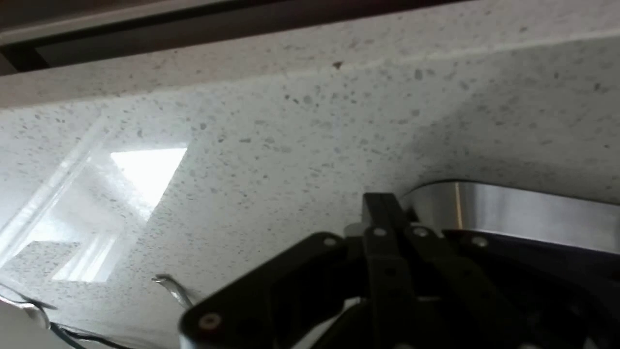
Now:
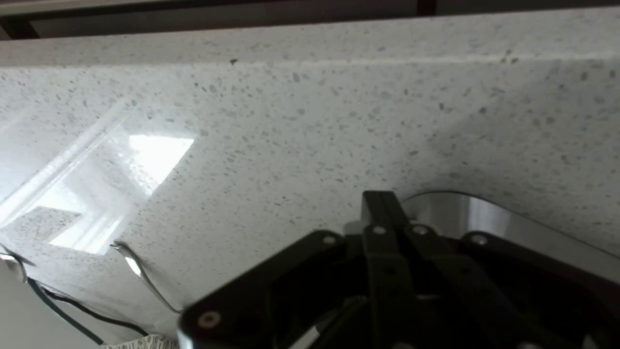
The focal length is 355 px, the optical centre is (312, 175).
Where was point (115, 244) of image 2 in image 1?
[156, 277]
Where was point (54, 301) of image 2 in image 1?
[77, 341]
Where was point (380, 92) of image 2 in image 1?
[523, 80]
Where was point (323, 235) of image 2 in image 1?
on the gripper
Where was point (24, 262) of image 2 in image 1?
[44, 307]
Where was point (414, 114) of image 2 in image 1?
[561, 100]
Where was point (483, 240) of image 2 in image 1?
on the gripper
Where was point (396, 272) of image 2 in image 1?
on the gripper
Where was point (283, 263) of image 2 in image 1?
on the gripper
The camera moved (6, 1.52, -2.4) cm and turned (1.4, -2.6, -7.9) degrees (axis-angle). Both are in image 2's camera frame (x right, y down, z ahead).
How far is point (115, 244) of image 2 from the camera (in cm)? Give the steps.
Match in image 1: (156, 277)
Lens distortion: small
With the camera's turn undone = (156, 277) rotated by (-1.4, 2.6, 7.9) degrees = (161, 263)
Disparity in x = 161 - 115 = 46 px
Pixels from centre = 161 - 312 = -151 px
Depth = (focal length * move right - pixels from centre * move ahead) / disparity = (355 * 6 - (-151) * (-2.4)) / 46 = (2130 - 362.4) / 46 = 1767.6 / 46 = 38.4 cm
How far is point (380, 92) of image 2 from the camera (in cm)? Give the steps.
Match in image 1: (523, 80)
Lens distortion: small
With the camera's turn undone = (523, 80) rotated by (-1.4, 2.6, 7.9) degrees = (555, 118)
Disparity in x = 555 - 380 = 175 px
Pixels from centre = 555 - 312 = 243 px
Depth = (focal length * move right - pixels from centre * move ahead) / disparity = (355 * 6 - 243 * (-2.4)) / 175 = (2130 - (-583.2)) / 175 = 2713.2 / 175 = 15.5 cm
